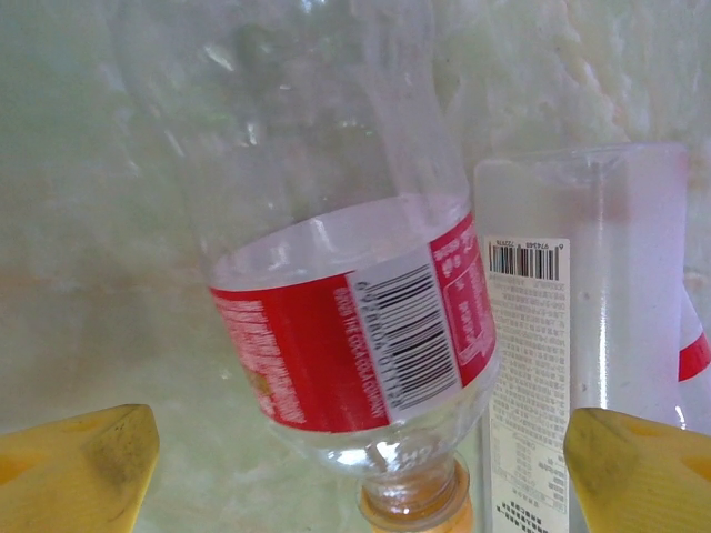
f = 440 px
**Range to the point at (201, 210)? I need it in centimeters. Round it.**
approximately 11 cm

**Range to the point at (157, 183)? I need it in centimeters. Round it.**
approximately 11 cm

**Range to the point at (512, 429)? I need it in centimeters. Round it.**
approximately 16 cm

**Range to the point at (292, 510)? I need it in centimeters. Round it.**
approximately 14 cm

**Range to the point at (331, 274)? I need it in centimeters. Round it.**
approximately 7 cm

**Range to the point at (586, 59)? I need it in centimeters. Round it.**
approximately 20 cm

